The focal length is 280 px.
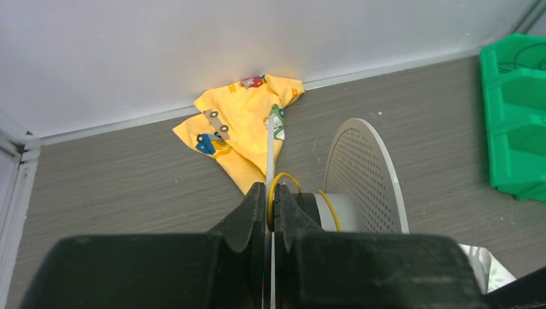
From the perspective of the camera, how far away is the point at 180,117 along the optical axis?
1.987 feet

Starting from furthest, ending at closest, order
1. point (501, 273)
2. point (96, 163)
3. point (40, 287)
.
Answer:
point (96, 163) > point (501, 273) > point (40, 287)

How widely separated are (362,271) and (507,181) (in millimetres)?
569

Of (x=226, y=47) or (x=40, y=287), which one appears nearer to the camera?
(x=40, y=287)

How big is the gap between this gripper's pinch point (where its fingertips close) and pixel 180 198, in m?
0.395

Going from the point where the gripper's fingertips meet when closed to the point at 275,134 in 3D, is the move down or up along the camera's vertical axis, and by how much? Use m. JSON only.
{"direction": "up", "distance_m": 0.061}

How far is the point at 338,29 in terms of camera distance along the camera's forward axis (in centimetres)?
56.3

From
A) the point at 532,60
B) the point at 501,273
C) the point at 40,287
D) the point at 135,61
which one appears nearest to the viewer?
the point at 40,287

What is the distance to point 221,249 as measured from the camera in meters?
0.037

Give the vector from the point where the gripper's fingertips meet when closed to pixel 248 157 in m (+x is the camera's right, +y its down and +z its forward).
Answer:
(-0.042, -0.016, 0.355)

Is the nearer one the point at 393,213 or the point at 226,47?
the point at 393,213

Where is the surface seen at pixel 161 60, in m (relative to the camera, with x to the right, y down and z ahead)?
(-0.210, -0.180, 0.523)

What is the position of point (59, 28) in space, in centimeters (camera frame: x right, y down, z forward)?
(-33.5, -20.0, 43.2)

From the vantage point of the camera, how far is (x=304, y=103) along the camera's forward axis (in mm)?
611

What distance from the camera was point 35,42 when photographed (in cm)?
43.9

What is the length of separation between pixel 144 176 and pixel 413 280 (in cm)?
56.5

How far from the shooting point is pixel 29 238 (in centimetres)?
47.4

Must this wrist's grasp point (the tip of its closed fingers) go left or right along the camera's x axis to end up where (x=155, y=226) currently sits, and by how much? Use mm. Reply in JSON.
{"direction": "left", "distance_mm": 200}

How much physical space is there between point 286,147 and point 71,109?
444 millimetres

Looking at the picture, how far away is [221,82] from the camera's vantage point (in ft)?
1.980

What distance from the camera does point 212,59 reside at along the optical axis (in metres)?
0.549

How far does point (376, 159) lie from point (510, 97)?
2.006 ft

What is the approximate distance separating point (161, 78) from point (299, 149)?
1.020 ft

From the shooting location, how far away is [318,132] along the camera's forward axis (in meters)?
0.569

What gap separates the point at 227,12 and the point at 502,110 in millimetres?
546

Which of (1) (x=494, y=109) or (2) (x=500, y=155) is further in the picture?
(1) (x=494, y=109)

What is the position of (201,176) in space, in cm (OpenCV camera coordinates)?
(-13.5, 3.9, 52.6)
